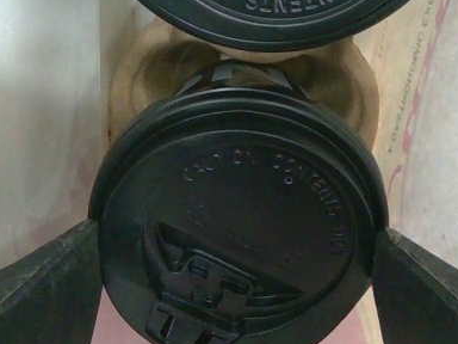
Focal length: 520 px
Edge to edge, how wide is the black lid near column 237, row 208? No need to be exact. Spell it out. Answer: eighty millimetres
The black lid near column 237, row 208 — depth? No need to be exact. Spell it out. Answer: one hundred thirty-nine millimetres
